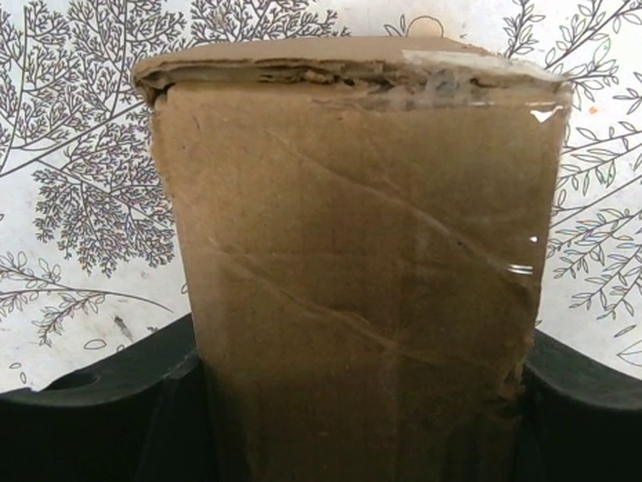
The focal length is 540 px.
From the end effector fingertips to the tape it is four inches.
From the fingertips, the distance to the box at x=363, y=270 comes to three inches.
